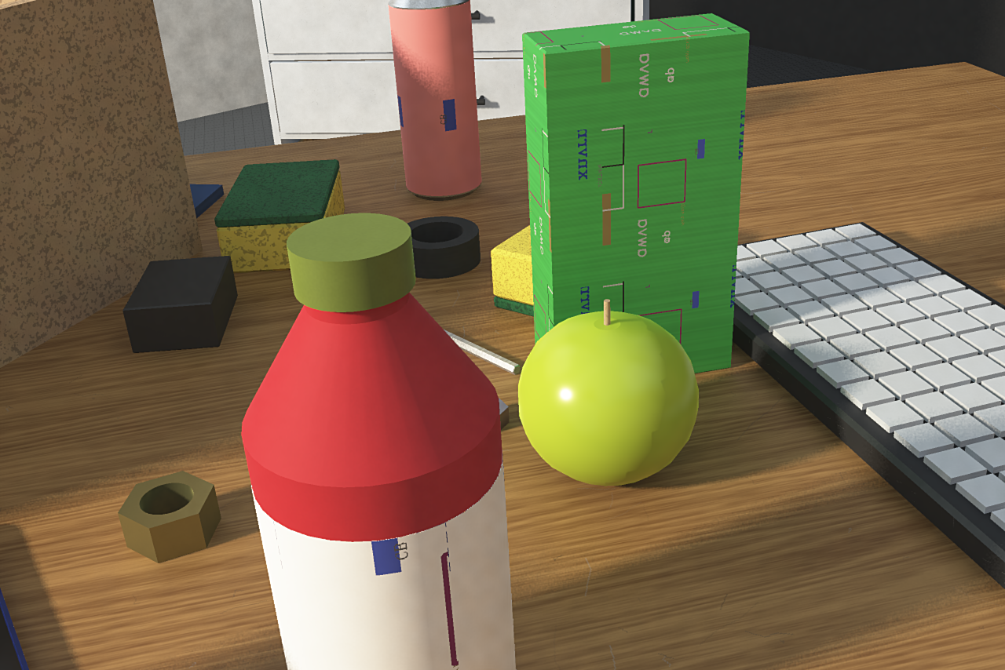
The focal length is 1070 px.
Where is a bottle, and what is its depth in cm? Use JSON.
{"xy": [378, 469], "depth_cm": 25.4}
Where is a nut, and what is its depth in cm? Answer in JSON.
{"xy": [174, 526], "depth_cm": 40.6}
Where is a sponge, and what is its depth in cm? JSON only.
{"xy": [275, 210], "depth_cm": 63.4}
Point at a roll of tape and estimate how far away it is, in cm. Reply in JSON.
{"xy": [447, 253], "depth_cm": 61.8}
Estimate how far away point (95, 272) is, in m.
0.603
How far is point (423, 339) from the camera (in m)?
0.264
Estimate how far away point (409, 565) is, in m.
0.266
